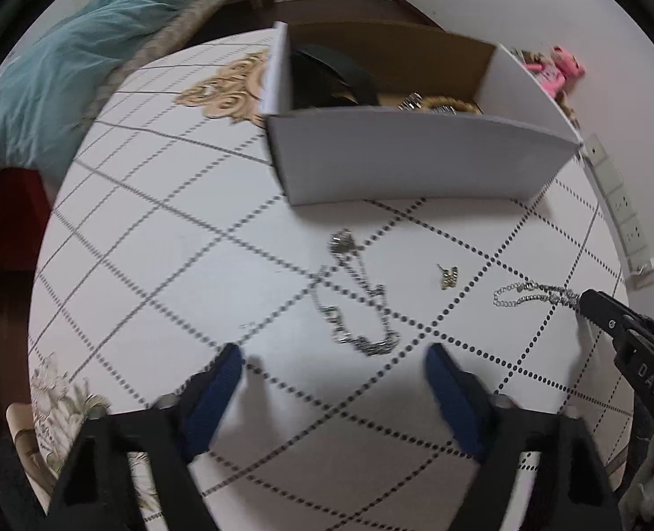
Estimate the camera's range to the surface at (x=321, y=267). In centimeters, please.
14.7 centimeters
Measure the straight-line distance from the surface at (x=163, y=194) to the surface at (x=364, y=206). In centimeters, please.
14.2 centimeters
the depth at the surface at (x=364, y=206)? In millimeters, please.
159 millimeters
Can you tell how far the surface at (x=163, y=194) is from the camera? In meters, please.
0.167 meters
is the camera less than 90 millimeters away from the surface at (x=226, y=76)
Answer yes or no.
No
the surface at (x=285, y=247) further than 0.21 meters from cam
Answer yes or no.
No
